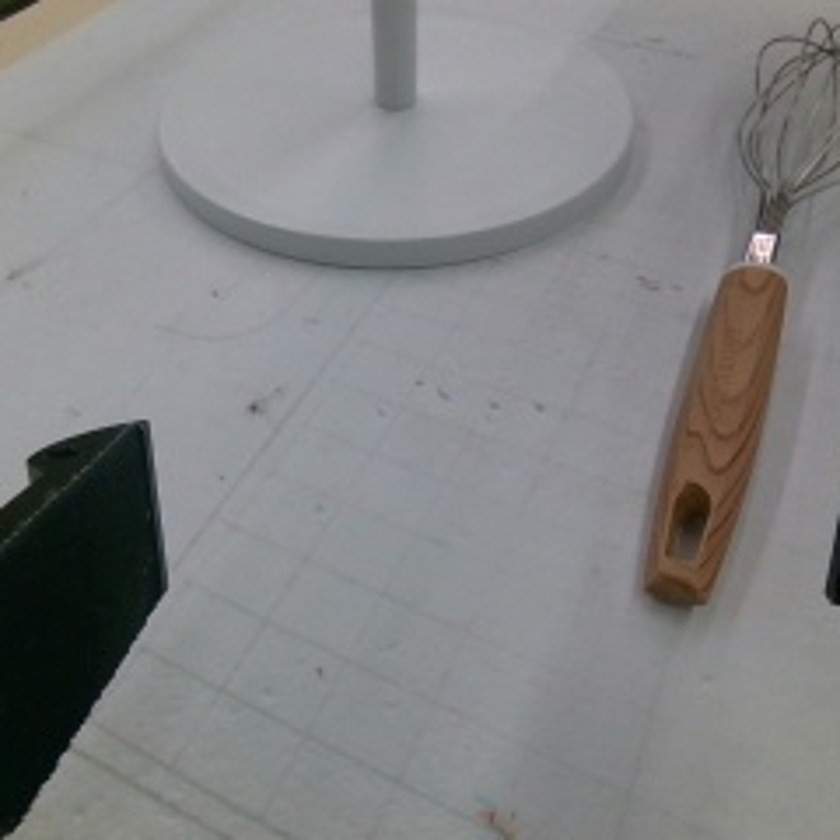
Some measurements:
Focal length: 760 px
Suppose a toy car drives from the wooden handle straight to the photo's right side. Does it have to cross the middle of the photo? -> No.
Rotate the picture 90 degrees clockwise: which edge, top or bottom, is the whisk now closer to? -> Bottom.
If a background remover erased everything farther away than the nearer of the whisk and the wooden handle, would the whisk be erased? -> Yes.
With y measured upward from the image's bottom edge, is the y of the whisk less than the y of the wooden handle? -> No.
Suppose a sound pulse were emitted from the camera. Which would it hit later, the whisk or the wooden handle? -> The whisk.
